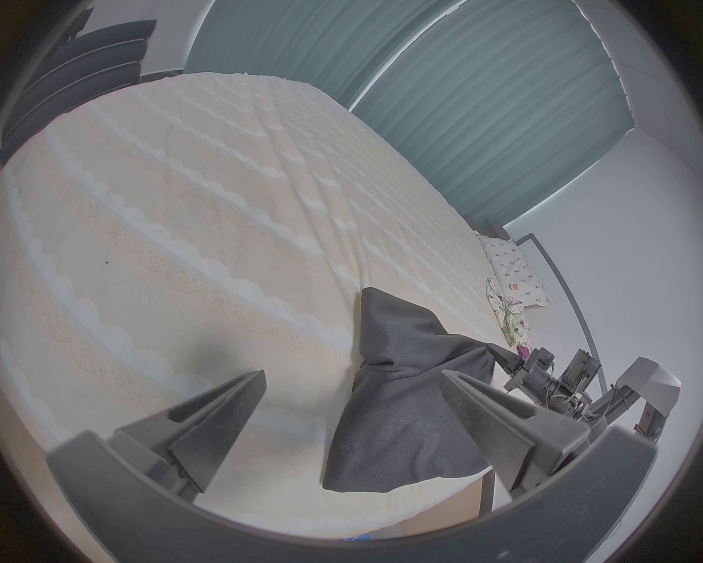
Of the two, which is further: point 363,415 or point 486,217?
point 486,217

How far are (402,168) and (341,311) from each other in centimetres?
84.7

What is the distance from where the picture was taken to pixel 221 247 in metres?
0.132

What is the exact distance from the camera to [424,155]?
1.280 metres

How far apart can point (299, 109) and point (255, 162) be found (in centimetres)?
38.8

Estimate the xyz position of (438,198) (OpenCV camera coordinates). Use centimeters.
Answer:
(53.6, -50.3, 102.4)

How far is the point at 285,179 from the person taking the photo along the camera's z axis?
0.702ft

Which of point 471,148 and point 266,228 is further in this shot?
point 471,148

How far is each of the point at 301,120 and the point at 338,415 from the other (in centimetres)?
55.8

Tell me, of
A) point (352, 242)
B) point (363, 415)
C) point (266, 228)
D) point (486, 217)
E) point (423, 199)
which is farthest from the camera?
point (486, 217)

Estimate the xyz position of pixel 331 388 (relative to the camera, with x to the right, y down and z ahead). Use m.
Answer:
(-0.014, 0.084, 0.137)

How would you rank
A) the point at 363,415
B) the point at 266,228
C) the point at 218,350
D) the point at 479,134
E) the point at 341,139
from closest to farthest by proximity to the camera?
the point at 218,350, the point at 363,415, the point at 266,228, the point at 341,139, the point at 479,134

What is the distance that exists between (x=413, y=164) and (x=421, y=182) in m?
0.608

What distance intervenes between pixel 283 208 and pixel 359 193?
186mm

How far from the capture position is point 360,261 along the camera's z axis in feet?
0.748

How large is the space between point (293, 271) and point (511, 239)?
6.686ft

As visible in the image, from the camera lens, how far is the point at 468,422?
0.061 m

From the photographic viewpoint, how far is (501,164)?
1.167m

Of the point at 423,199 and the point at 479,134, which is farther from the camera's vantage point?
the point at 479,134

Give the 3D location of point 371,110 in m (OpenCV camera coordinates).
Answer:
(0.156, -1.236, 1.074)

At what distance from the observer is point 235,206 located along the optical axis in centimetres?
15.6

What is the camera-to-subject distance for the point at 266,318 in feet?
0.434

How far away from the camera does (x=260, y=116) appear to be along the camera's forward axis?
258 millimetres
